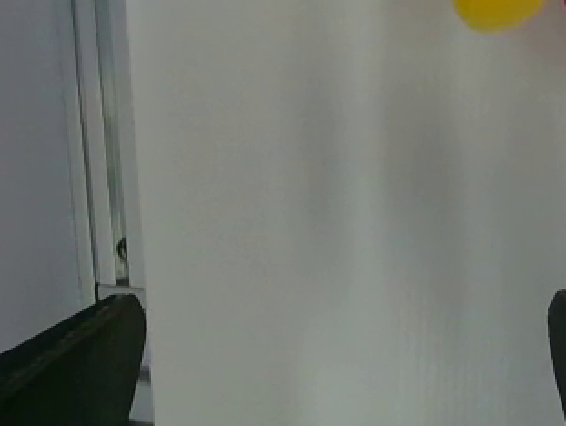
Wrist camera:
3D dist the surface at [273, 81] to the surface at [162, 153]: 6.1 centimetres.
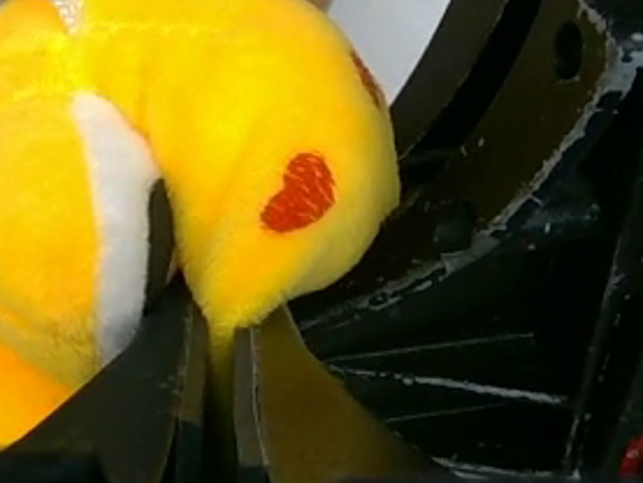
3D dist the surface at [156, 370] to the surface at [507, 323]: 8.5 centimetres.
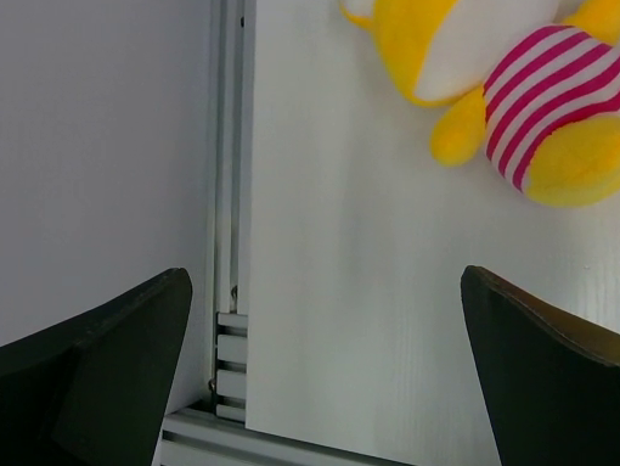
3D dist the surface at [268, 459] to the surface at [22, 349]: 31.8 centimetres.
